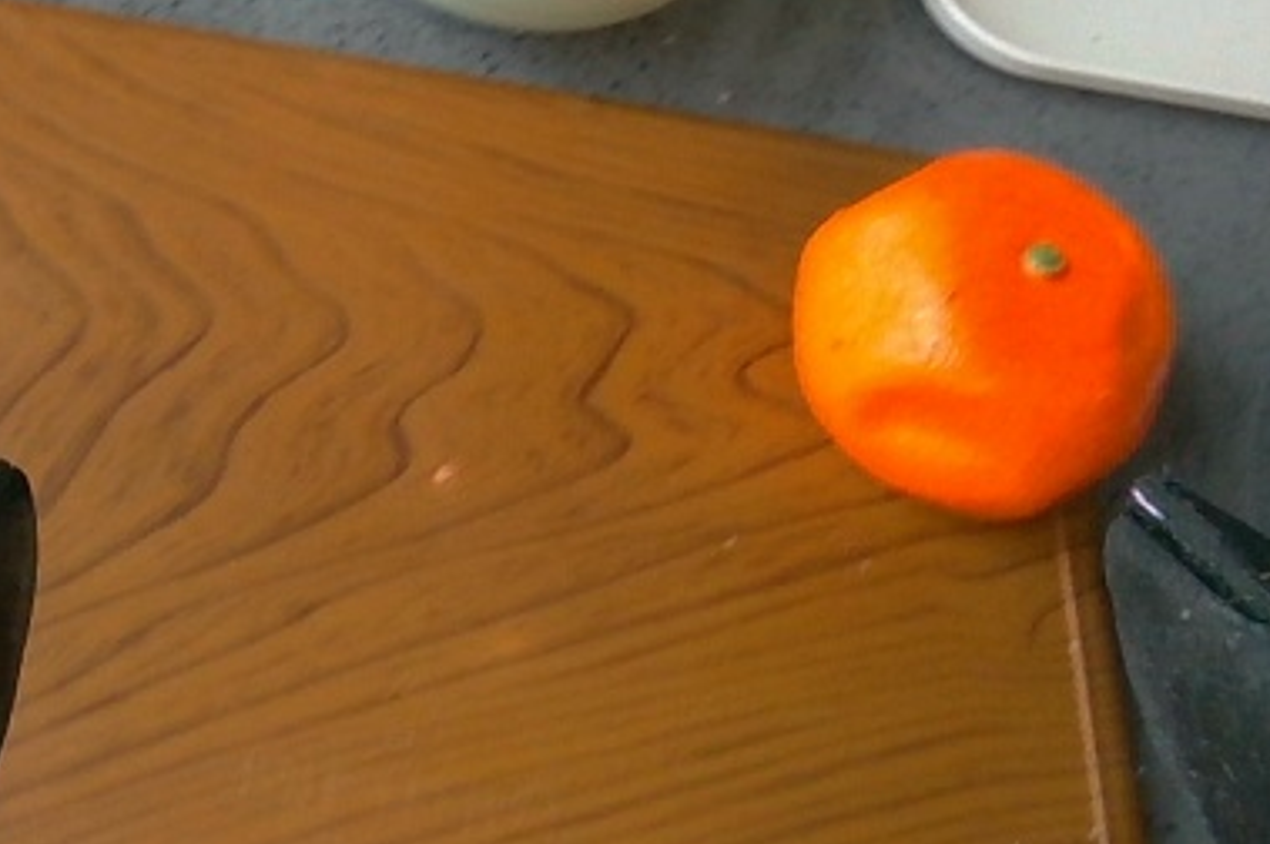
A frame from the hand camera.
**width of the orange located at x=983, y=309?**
roughly 7.2 cm

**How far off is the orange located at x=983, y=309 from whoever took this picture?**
roughly 24.7 cm

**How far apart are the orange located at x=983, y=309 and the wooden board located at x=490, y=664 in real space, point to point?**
roughly 11.5 cm

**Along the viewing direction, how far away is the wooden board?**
roughly 25.9 cm

